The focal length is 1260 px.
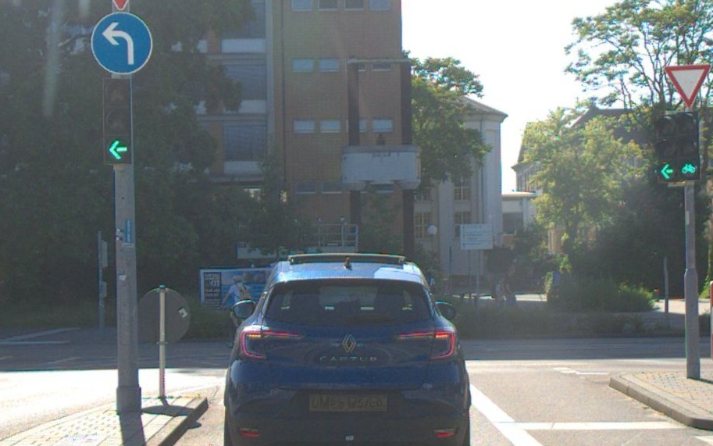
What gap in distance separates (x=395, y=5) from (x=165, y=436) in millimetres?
70054

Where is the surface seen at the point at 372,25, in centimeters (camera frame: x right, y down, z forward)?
(97, -1171, 7893)

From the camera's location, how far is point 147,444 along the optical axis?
396 inches

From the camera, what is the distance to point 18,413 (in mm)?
13718

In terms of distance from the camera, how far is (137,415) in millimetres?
12032

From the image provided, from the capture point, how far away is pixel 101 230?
51.5m

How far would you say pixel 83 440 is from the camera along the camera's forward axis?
396 inches

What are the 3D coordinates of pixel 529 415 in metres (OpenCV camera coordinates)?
(1.80, 1.90, 13.00)

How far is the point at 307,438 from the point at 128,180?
4387 centimetres

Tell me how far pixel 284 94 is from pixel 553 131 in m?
16.7

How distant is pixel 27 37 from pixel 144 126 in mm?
5920

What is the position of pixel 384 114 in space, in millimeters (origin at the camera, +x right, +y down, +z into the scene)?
(1771, -6421, 78774)

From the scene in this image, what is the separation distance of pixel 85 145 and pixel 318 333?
45020mm

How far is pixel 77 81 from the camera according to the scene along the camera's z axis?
162 feet

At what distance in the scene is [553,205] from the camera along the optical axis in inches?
3084

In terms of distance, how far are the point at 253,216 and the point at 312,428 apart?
31.5 m

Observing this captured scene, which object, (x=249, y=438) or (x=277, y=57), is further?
(x=277, y=57)

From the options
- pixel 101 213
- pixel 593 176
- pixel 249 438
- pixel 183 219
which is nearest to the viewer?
pixel 249 438

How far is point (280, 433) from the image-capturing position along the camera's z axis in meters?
8.40

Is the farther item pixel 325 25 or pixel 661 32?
pixel 325 25

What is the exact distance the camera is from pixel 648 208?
3813 centimetres

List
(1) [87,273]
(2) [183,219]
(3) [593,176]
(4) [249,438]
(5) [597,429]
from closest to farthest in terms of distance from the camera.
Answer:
1. (4) [249,438]
2. (5) [597,429]
3. (2) [183,219]
4. (1) [87,273]
5. (3) [593,176]
